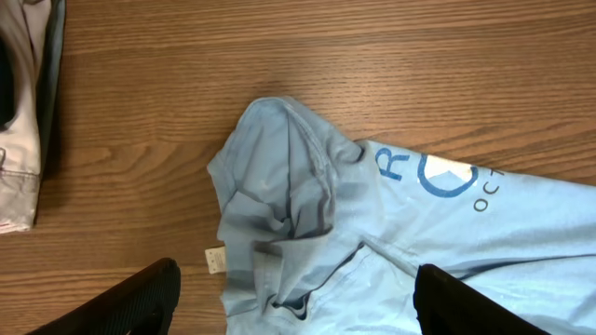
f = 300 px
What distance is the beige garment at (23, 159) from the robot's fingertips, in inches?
10.2 inches.
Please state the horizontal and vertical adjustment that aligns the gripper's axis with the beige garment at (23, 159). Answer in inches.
Left by 8.4 inches / down by 1.0 inches.
